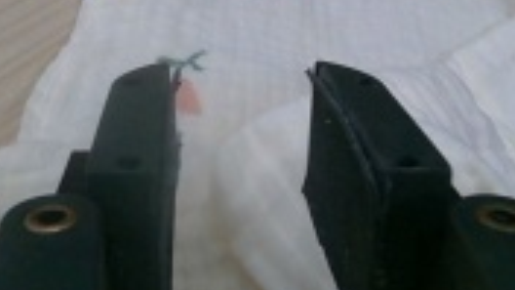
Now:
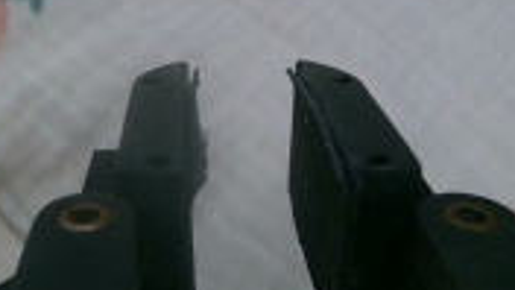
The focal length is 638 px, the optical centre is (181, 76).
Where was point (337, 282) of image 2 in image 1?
on the gripper
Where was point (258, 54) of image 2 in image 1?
out of view
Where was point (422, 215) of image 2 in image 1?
on the gripper
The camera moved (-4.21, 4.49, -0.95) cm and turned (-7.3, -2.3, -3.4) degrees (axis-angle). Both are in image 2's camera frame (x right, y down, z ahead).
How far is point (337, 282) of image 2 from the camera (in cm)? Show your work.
Same point in image 1: it moves with the camera, so can't triangulate
Depth by eye ≈ 7.6 cm
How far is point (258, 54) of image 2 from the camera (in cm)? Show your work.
Same point in image 1: out of view, so can't triangulate
Depth by eye ≈ 16.1 cm
